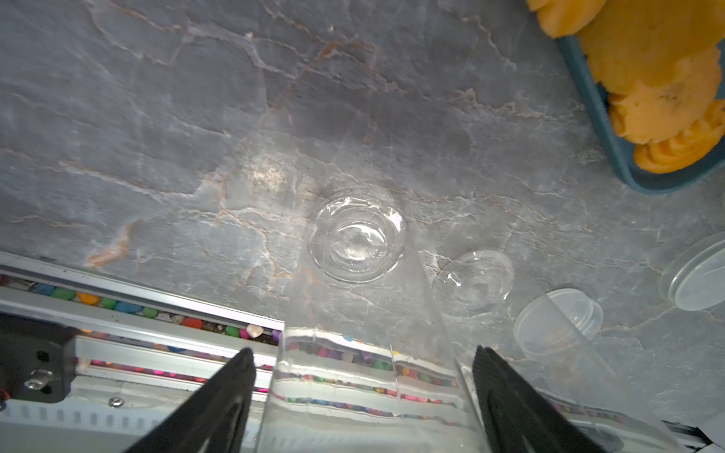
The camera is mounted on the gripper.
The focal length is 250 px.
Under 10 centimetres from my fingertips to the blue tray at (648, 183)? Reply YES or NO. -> NO
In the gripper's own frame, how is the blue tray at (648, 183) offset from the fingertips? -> 16.1 centimetres right; 4.1 centimetres up; 7.8 centimetres forward
